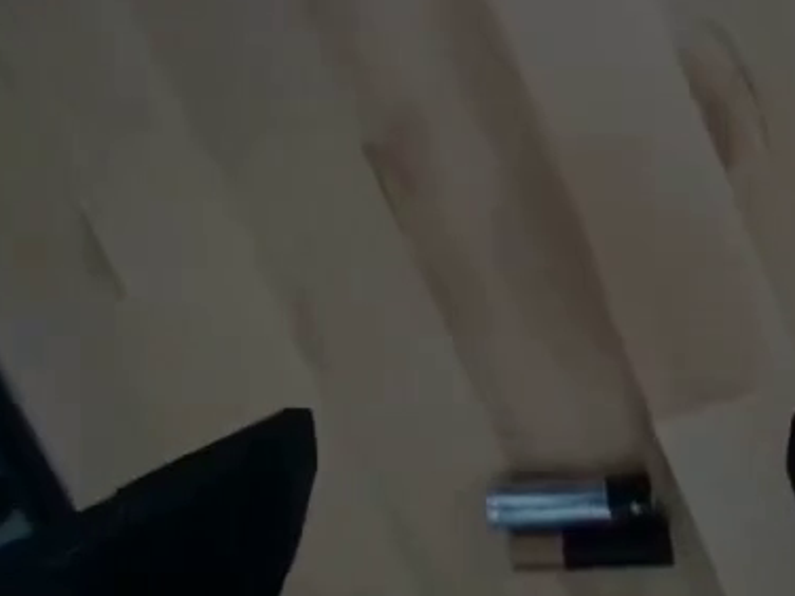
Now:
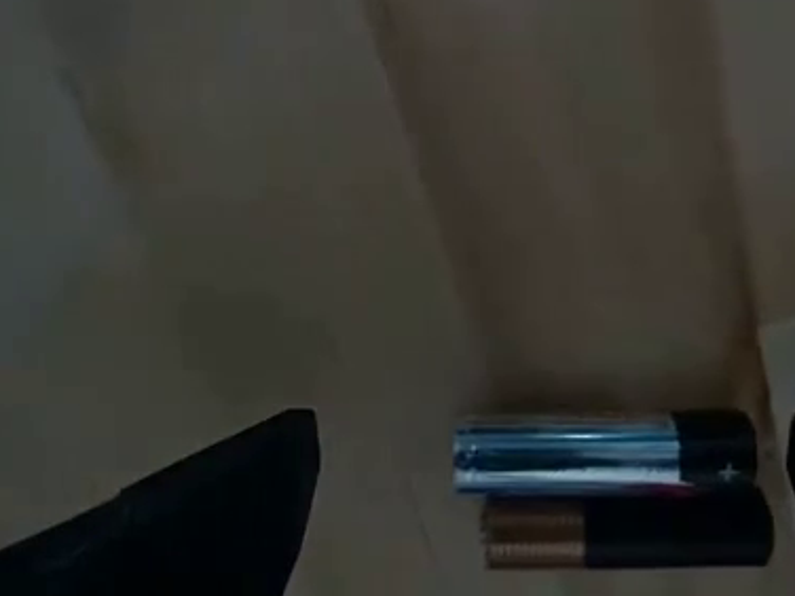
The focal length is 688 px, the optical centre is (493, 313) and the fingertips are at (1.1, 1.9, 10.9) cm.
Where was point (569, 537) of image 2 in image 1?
[555, 551]
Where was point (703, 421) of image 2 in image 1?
[620, 478]
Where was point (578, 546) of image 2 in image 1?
[560, 556]
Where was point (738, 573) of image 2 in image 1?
[670, 576]
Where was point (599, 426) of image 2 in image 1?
[566, 485]
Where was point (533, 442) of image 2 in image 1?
[530, 497]
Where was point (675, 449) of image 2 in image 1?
[605, 495]
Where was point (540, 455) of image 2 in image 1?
[534, 504]
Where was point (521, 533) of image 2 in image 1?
[530, 550]
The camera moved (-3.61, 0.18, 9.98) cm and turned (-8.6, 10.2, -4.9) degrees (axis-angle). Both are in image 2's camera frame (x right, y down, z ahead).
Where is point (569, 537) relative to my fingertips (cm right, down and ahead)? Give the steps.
Match in image 1: (555, 551)
Lens distortion: small
Corrected for the turn = (555, 551) rotated by (8.6, -10.2, 4.9) degrees = (417, 440)
Parallax in x = 417 − 569 = -152 px
Pixels from centre = 417 − 493 = -76 px
Depth = (focal length × move right − pixels from centre × move ahead) ÷ parallax = (688 × (-3.61) − (-76) × 9.98) ÷ (-152) = (-2483.68 − (-758.48)) ÷ (-152) = -1725.2 ÷ (-152) = 11.3 cm
Right of the camera = (x − centre x) × depth ÷ focal length = (569 − 493) × 11.3 ÷ 688 = 1.2 cm
Down from the camera = (y − centre y) × depth ÷ focal length = (537 − 313) × 11.3 ÷ 688 = 3.7 cm
Offset = (right, down, depth) − fingertips = (1.2, 3.7, 11.3) − (1.1, 1.9, 10.9) = (0.1, 1.8, 0.4) cm
If I closed now, would that point be between the fingertips? no
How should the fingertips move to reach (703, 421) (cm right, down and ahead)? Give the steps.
Match in image 1: (620, 478)
Lens distortion: small
Corrected for the turn = (620, 478) rotated by (8.6, -10.2, 4.9) degrees = (485, 375)
Parallax in x = 485 − 703 = -218 px
Pixels from centre = 485 − 493 = -8 px
Depth = (focal length × move right − pixels from centre × move ahead) ÷ parallax = (688 × (-3.61) − (-8) × 9.98) ÷ (-218) = (-2483.68 − (-79.84)) ÷ (-218) = -2403.84 ÷ (-218) = 11.0 cm
Right of the camera = (x − centre x) × depth ÷ focal length = (703 − 493) × 11.0 ÷ 688 = 3.4 cm
Down from the camera = (y − centre y) × depth ÷ focal length = (421 − 313) × 11.0 ÷ 688 = 1.7 cm
Offset = (right, down, depth) − fingertips = (3.4, 1.7, 11.0) − (1.1, 1.9, 10.9) = (2.3, -0.2, 0.1) cm
If I closed now, would that point be between the fingertips? maybe
